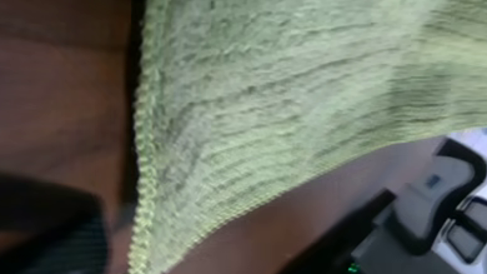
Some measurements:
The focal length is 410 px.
* **required lateral move for the green cloth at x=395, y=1:** right
* **up/down move to align with the green cloth (tool frame):** up 3.7 cm
